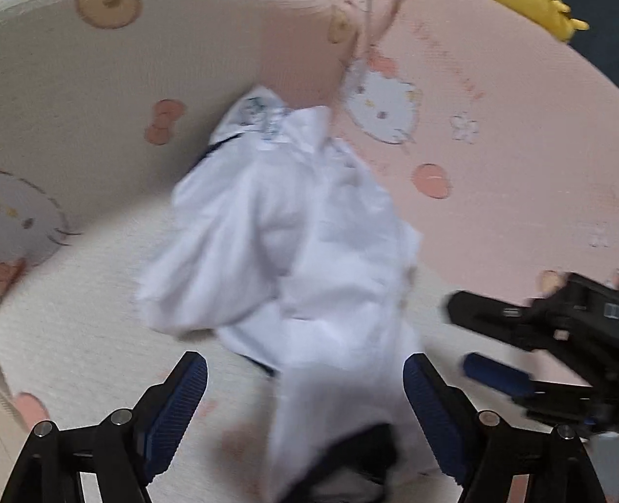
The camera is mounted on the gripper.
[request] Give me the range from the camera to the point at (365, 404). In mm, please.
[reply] Estimated at 162 millimeters.
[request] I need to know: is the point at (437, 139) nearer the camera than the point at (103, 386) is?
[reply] Nope.
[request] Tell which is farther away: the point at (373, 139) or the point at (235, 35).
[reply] The point at (373, 139) is deeper.
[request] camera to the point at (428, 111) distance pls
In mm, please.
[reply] Roughly 448 millimeters.
